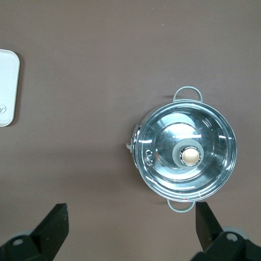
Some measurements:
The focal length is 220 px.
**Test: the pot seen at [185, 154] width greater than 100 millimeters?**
Yes

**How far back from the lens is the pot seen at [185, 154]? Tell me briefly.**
Maybe 466 millimeters.

